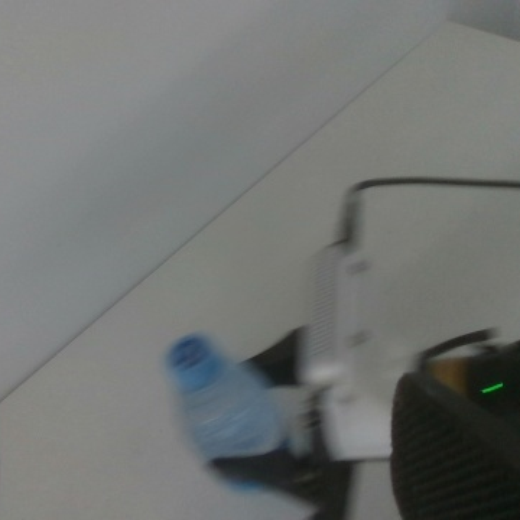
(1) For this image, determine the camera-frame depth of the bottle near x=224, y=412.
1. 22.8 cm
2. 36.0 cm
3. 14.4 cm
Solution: 2
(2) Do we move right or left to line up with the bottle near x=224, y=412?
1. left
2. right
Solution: 2
